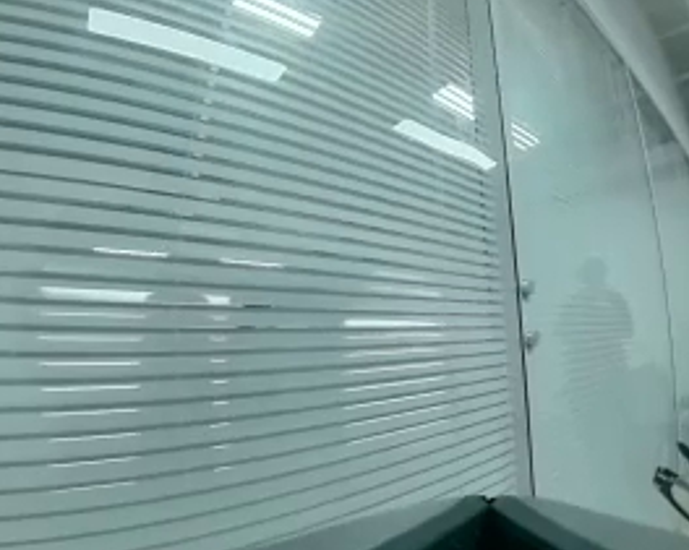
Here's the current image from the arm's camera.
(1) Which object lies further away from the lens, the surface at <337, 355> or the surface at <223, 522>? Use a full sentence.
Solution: Checking the surface at <337, 355> against the surface at <223, 522>, the farther from the camera turns out to be the surface at <337, 355>.
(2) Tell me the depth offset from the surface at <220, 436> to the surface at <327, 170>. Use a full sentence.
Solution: The extra depth of the surface at <327, 170> over the surface at <220, 436> is 0.123m.
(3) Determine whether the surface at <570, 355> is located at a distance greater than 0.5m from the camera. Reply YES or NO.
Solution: YES
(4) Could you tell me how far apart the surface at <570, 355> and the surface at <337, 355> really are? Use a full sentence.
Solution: A straight line from the surface at <570, 355> to the surface at <337, 355> would be 0.602m long.
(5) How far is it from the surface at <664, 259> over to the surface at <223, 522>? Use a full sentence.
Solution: The direct distance between the surface at <664, 259> and the surface at <223, 522> works out to 1.783m.
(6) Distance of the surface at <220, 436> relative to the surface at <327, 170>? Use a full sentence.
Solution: A string stretched from the surface at <327, 170> to the surface at <220, 436> would measure 0.361m.
